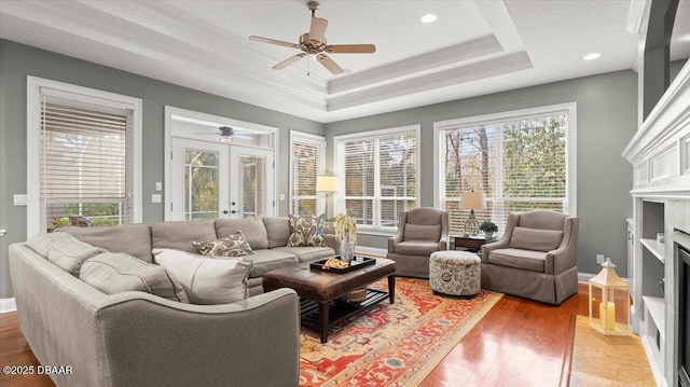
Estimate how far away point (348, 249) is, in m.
3.383
